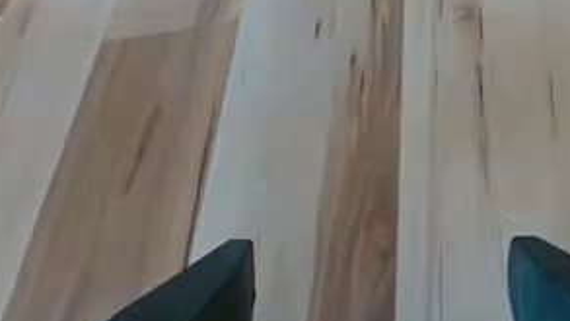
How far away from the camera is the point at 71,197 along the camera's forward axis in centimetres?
15.8

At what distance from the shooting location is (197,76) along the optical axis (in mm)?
165

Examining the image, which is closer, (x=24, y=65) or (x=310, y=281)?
(x=310, y=281)

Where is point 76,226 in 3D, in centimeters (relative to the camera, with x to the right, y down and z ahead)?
(-4.9, 1.6, 15.3)

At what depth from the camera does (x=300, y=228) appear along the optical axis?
0.430ft

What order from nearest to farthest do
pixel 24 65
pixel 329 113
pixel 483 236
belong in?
1. pixel 483 236
2. pixel 329 113
3. pixel 24 65

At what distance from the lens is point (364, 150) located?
13.5 cm

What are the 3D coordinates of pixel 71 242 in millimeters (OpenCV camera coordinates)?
(-49, 19, 151)

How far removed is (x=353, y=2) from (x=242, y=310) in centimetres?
9.3

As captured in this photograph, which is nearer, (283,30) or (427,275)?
(427,275)

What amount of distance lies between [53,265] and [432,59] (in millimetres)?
99

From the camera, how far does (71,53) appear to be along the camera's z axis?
7.39 inches

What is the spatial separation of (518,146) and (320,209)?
0.04 meters

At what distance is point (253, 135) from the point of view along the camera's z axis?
14.8 cm

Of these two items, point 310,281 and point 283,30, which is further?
point 283,30

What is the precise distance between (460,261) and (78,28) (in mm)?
135

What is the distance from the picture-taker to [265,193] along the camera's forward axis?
0.14 metres

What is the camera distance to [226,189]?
14.3cm

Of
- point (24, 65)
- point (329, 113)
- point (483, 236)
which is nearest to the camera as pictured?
point (483, 236)

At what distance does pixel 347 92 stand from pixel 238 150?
2.9 cm

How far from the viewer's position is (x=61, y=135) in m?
0.17

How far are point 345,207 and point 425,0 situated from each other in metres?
0.06

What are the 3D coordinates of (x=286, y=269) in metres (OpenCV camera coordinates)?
(0.001, 0.022, 0.127)
